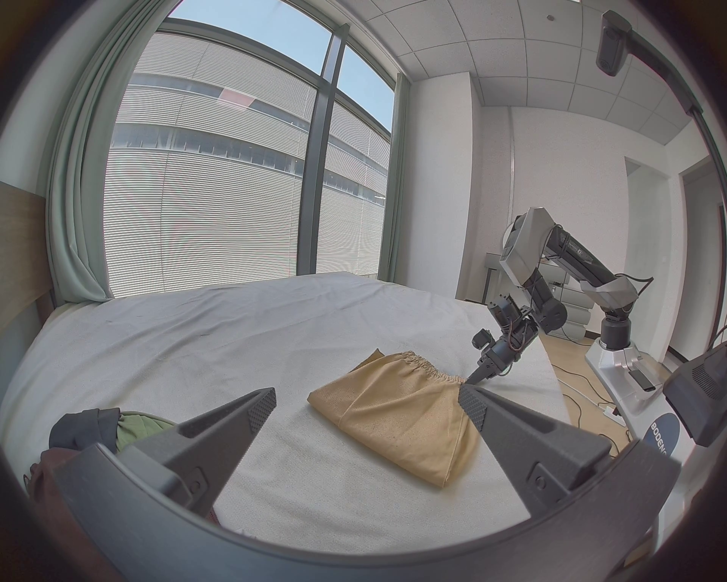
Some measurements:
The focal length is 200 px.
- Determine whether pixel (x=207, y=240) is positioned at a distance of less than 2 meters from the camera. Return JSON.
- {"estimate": true}
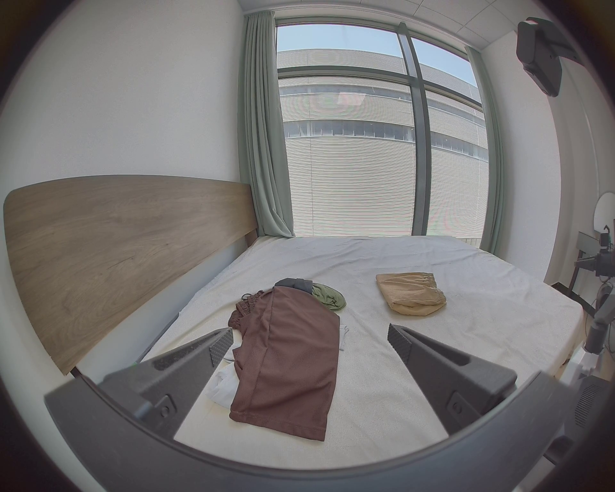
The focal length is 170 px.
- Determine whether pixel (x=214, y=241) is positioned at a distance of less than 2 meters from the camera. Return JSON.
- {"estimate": true}
